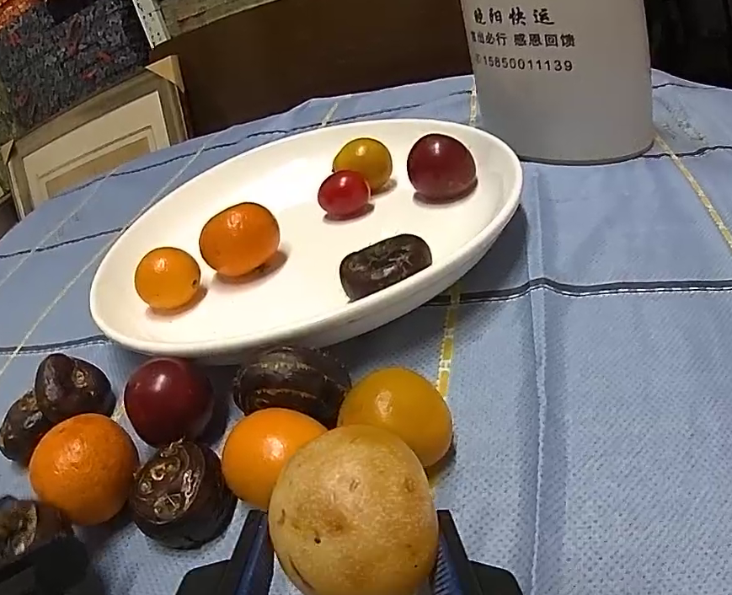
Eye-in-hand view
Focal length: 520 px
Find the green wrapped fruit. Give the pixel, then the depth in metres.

I don't see the green wrapped fruit anywhere in the frame.

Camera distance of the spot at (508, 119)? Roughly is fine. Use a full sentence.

The depth of the spot at (508, 119) is 0.35 m.

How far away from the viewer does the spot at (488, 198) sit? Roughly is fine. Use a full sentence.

The camera is separated from the spot at (488, 198) by 0.28 m.

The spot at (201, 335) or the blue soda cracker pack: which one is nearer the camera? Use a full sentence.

I don't see the blue soda cracker pack anywhere in the frame.

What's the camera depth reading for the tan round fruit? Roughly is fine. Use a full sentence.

The z-distance from the camera to the tan round fruit is 0.09 m.

